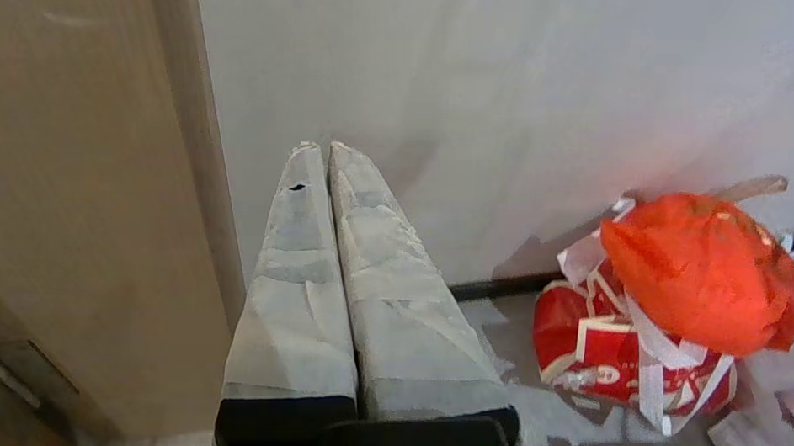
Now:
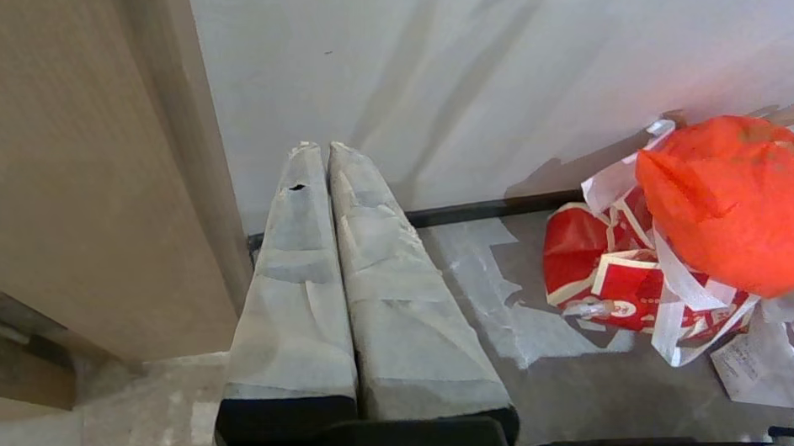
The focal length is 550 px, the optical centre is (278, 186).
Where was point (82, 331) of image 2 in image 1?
[94, 391]
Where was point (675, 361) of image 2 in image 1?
[666, 429]
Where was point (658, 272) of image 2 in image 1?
[634, 335]
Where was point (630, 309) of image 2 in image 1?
[614, 374]
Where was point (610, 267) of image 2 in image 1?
[588, 331]
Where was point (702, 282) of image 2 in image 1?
[676, 343]
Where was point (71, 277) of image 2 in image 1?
[93, 316]
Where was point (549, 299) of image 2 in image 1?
[542, 376]
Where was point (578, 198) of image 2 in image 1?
[559, 276]
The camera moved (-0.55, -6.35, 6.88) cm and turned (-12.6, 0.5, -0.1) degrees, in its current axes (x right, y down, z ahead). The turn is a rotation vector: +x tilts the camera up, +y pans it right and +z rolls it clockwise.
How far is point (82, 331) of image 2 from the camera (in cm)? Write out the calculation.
Same point in image 1: (94, 391)
Lens distortion: small
Without the rotation = (94, 391) rotated by (12.6, -0.5, 0.1) degrees = (99, 262)
Shift in y = 262 − 331 = -69 px
Pixels from centre = 262 − 186 = 76 px
Depth = (focal length × move down − pixels from centre × move ahead) ÷ shift = (550 × (-6.35) − 76 × 6.88) ÷ (-69) = (-3492.5 − 522.88) ÷ (-69) = -4015.38 ÷ (-69) = 58.2 cm
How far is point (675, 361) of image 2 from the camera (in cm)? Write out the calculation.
Same point in image 1: (666, 429)
Lens distortion: small
Without the rotation = (666, 429) rotated by (12.6, -0.5, 0.1) degrees = (633, 295)
Shift in y = 295 − 361 = -66 px
Pixels from centre = 295 − 186 = 109 px
Depth = (focal length × move down − pixels from centre × move ahead) ÷ shift = (550 × (-6.35) − 109 × 6.88) ÷ (-66) = (-3492.5 − 749.92) ÷ (-66) = -4242.42 ÷ (-66) = 64.3 cm
